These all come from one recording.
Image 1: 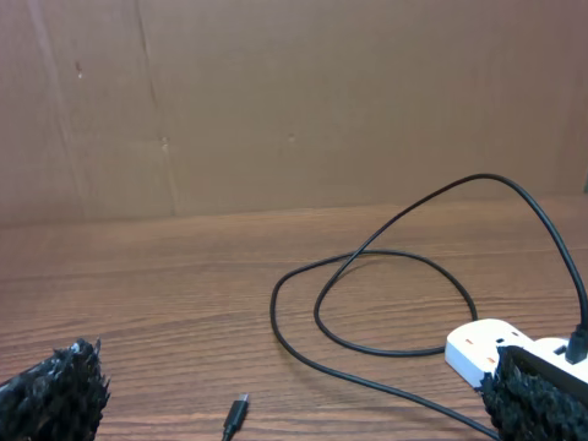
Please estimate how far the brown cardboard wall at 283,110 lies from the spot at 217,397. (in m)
0.412 metres
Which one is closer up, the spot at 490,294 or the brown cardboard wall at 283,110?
The spot at 490,294
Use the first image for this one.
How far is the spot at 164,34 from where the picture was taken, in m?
0.551 metres
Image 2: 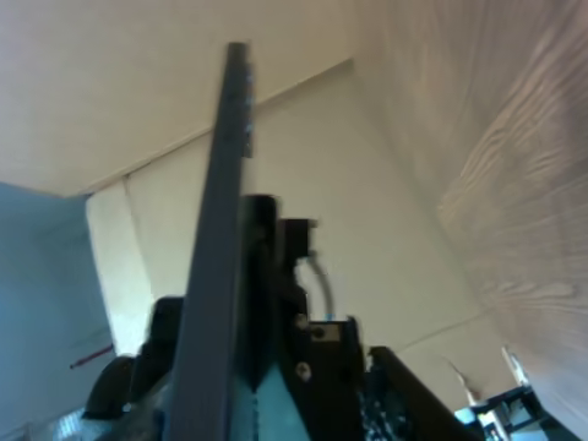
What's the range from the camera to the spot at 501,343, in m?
0.792 metres
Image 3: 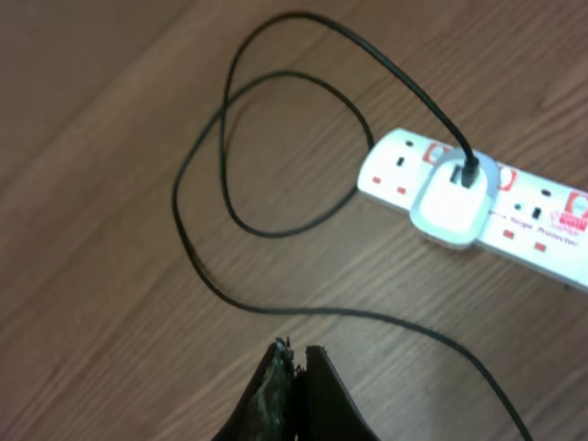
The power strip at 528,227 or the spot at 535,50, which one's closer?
The power strip at 528,227
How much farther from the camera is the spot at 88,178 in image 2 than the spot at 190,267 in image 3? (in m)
0.533 metres
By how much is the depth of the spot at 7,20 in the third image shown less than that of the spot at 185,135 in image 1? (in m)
0.200 metres
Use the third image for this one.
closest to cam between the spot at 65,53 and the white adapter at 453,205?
The white adapter at 453,205
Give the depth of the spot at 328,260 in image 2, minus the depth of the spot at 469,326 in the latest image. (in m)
0.586 metres
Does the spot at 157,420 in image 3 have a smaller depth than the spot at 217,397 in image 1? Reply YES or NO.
NO
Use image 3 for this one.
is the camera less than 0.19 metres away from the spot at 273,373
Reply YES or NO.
YES
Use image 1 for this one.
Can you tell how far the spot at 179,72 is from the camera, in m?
0.571 metres
